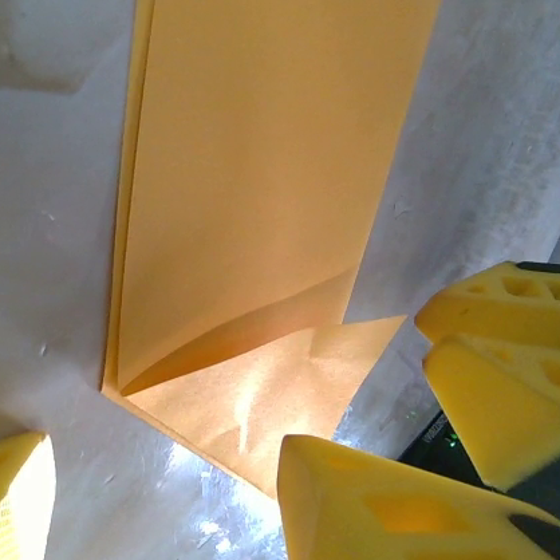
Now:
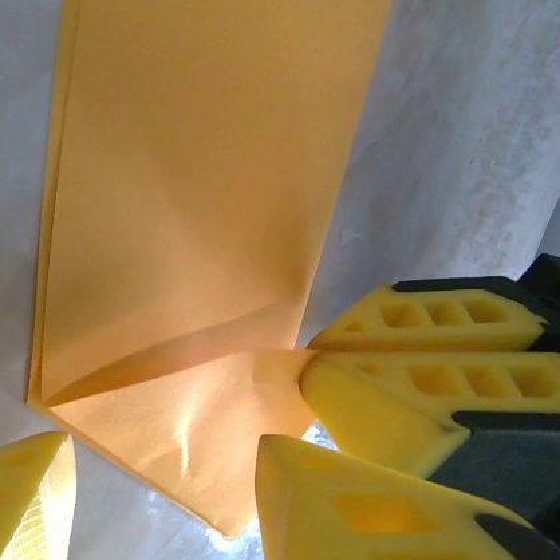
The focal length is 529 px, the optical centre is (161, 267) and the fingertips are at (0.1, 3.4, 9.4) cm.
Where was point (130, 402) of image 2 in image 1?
[197, 386]
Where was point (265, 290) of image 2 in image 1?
[323, 262]
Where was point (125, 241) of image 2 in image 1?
[204, 197]
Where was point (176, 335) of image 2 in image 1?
[241, 314]
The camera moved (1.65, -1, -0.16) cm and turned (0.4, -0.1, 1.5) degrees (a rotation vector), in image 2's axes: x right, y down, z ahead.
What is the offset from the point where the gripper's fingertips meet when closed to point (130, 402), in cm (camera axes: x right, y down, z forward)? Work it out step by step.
Match in image 1: (197, 386)
Lens distortion: small
Without the rotation = (197, 386) rotated by (-0.4, 0.1, -1.5) degrees = (201, 389)
Parallax in x = 201 - 130 = 71 px
Pixels from centre = 201 - 161 = 40 px
Depth = (focal length * move right - pixels from centre * move ahead) / parallax = (529 * 1.65 - 40 * (-0.16)) / 71 = (872.85 - (-6.4)) / 71 = 879.25 / 71 = 12.4 cm
Right of the camera = (x - centre x) * depth / focal length = (130 - 161) * 12.4 / 529 = -0.7 cm
Down from the camera = (y - centre y) * depth / focal length = (402 - 267) * 12.4 / 529 = 3.2 cm
Offset = (right, down, depth) - fingertips = (-0.7, 3.2, 12.4) - (0.1, 3.4, 9.4) = (-0.8, -0.2, 3.0) cm
Between the fingers? no
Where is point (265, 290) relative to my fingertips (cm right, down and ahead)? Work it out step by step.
Match in image 1: (323, 262)
Lens distortion: small
Without the rotation = (323, 262) rotated by (-0.4, 0.1, -1.5) degrees = (324, 261)
Parallax in x = 324 - 265 = 59 px
Pixels from centre = 324 - 161 = 163 px
Depth = (focal length * move right - pixels from centre * move ahead) / parallax = (529 * 1.65 - 163 * (-0.16)) / 59 = (872.85 - (-26.08)) / 59 = 898.93 / 59 = 15.2 cm
Right of the camera = (x - centre x) * depth / focal length = (265 - 161) * 15.2 / 529 = 3.0 cm
Down from the camera = (y - centre y) * depth / focal length = (290 - 267) * 15.2 / 529 = 0.7 cm
Offset = (right, down, depth) - fingertips = (3.0, 0.7, 15.2) - (0.1, 3.4, 9.4) = (2.9, -2.7, 5.8) cm
Between the fingers? no
